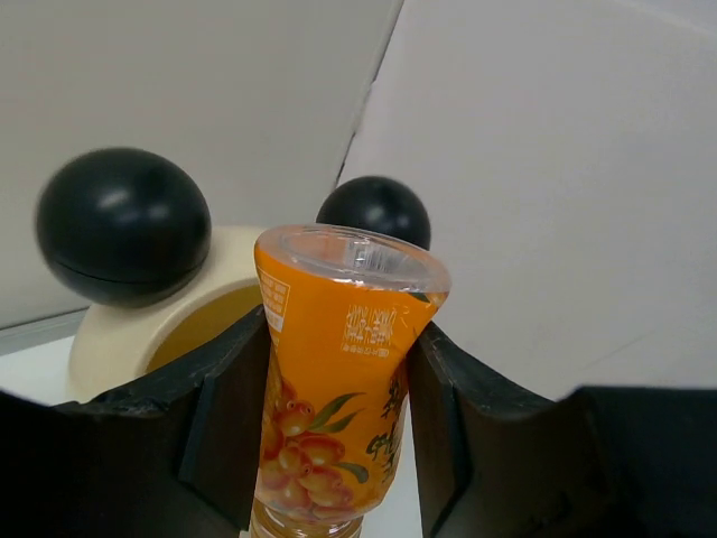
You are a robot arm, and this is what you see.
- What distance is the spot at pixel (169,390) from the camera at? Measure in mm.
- Roughly 80 mm
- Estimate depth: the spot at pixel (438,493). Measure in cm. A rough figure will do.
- Roughly 9 cm
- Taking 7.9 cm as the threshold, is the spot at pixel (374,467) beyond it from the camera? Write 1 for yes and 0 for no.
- 1
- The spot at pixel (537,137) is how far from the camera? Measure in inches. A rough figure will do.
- Roughly 21 in
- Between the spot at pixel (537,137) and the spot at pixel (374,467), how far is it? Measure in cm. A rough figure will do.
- Roughly 50 cm
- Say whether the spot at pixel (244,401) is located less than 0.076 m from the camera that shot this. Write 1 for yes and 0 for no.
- 0
